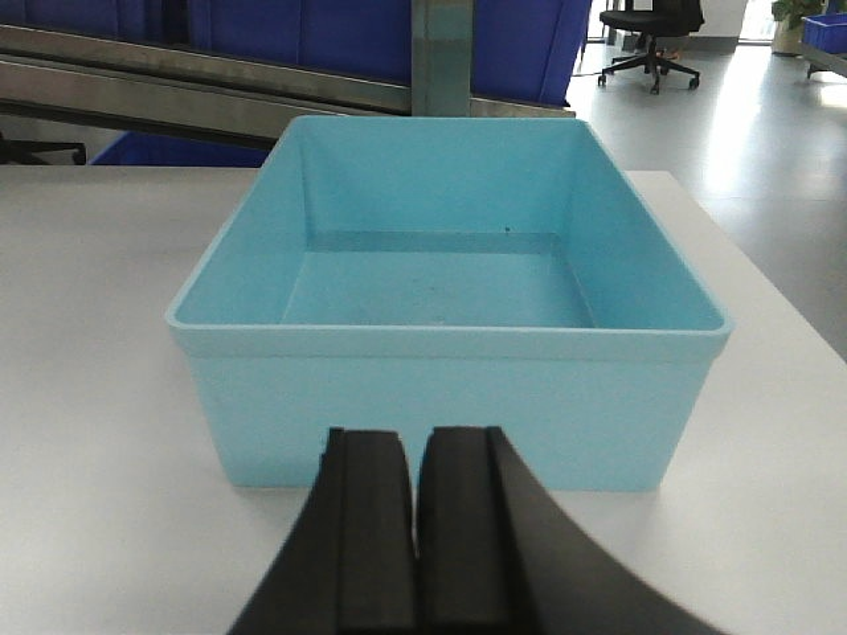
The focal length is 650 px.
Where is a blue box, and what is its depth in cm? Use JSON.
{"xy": [410, 277], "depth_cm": 51.7}
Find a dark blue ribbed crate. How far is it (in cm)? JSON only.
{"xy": [136, 20], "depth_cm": 71.9}
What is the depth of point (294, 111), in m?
0.73
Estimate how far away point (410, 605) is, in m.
0.07
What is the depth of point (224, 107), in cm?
72.2
